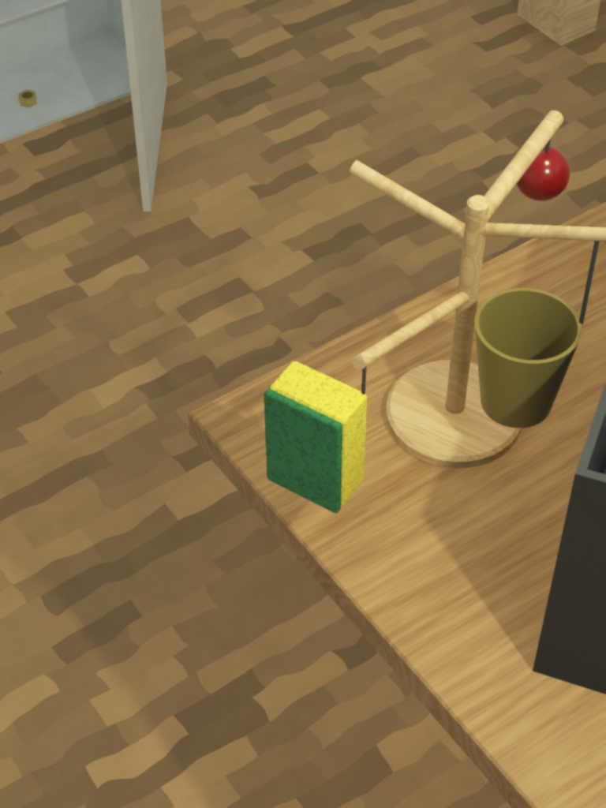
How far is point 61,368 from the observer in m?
2.417

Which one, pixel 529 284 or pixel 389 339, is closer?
pixel 389 339

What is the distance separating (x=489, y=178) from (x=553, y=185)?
1634 millimetres

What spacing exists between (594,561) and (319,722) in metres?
1.106

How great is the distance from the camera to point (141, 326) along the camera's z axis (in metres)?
2.481

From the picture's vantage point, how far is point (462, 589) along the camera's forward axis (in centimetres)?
109.4

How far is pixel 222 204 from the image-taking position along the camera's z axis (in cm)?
269.1

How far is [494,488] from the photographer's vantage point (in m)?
1.158

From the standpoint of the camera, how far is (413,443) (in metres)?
1.171

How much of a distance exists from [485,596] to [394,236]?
5.265ft

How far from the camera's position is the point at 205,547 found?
2.174 metres

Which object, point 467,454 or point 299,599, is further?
point 299,599

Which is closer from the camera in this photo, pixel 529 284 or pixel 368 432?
pixel 368 432

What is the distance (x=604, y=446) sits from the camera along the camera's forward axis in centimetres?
104.2

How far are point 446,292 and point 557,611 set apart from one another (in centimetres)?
40.0

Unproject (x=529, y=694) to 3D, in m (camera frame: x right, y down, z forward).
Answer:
(0.158, 0.203, 1.034)

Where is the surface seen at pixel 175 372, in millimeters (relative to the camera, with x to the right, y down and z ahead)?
(-207, -52, 2411)

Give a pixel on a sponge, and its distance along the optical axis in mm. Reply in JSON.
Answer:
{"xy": [315, 435], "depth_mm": 987}
